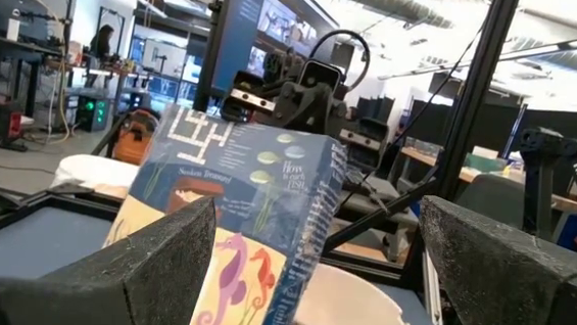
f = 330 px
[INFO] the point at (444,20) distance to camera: 3876 mm.
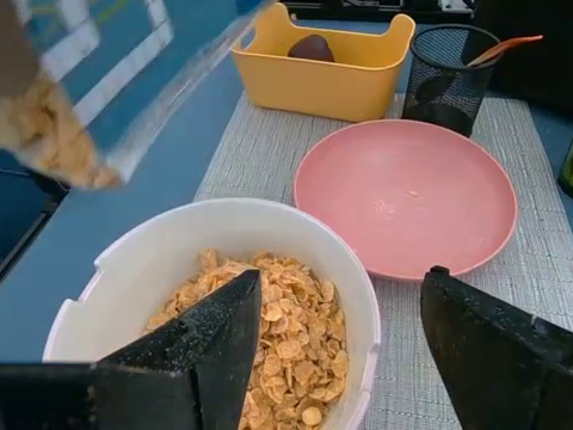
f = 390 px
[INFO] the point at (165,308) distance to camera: 271 mm.
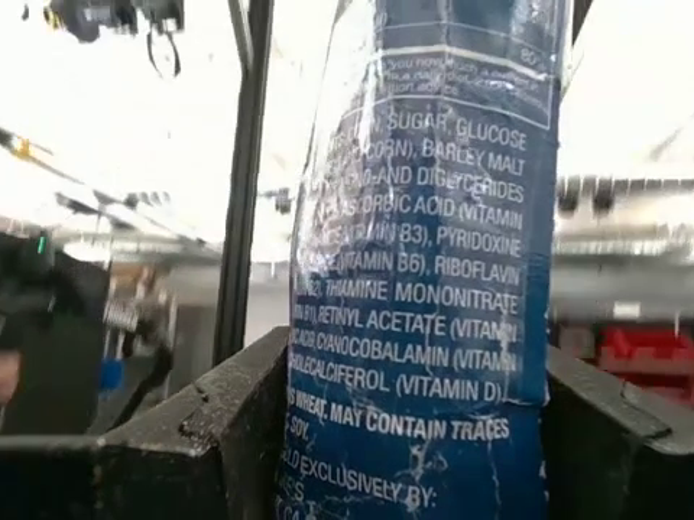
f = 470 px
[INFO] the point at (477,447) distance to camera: 70 mm.
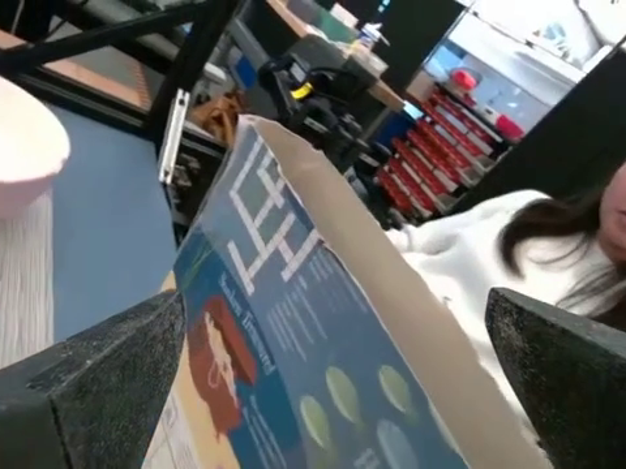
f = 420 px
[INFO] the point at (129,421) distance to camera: 78 mm.
